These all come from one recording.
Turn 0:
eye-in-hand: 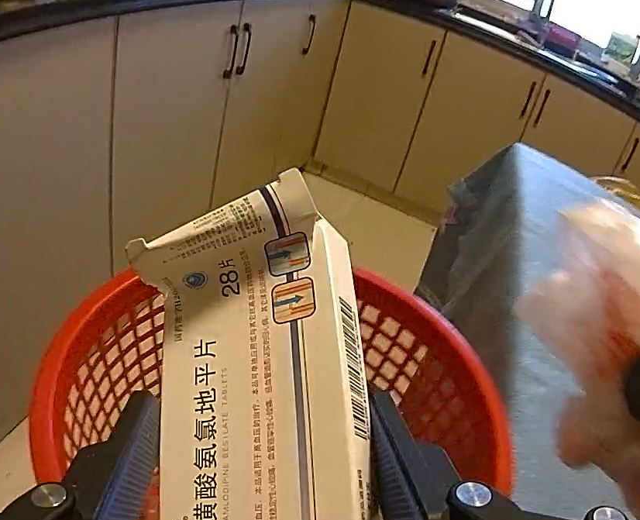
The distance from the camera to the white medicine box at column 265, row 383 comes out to 0.108 m.
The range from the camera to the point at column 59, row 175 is 0.653 m.
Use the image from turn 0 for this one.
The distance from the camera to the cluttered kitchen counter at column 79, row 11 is 0.530 m.
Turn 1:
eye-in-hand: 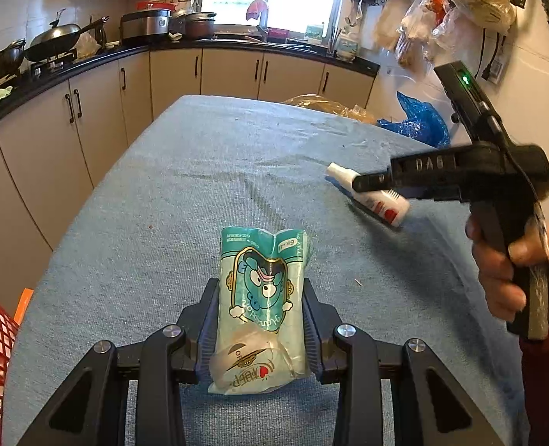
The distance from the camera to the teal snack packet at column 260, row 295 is 0.104 m.
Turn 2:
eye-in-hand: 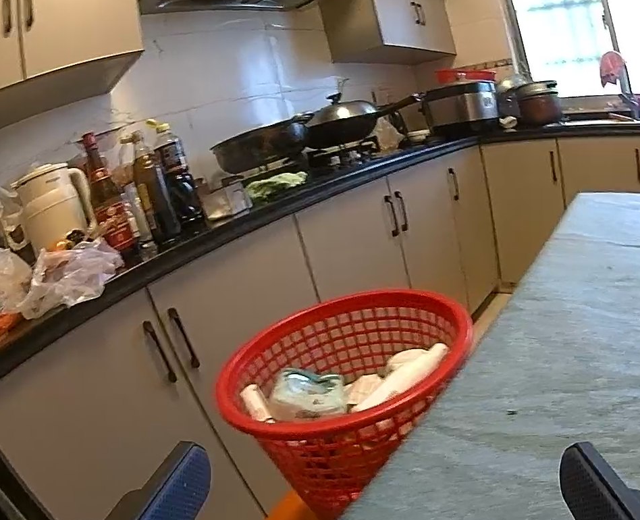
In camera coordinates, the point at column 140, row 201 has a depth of 0.803 m.
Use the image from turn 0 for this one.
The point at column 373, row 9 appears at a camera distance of 1.515 m.
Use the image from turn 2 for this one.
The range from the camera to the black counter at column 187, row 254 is 0.757 m.
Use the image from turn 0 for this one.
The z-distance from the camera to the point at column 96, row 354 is 0.201 m.
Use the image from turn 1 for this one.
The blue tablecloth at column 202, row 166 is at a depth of 0.235 m.
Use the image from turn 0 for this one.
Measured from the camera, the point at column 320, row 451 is 0.095 m away.
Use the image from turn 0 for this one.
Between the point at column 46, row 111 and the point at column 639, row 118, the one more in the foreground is the point at column 46, row 111.
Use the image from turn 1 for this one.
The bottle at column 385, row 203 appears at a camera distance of 0.217 m.
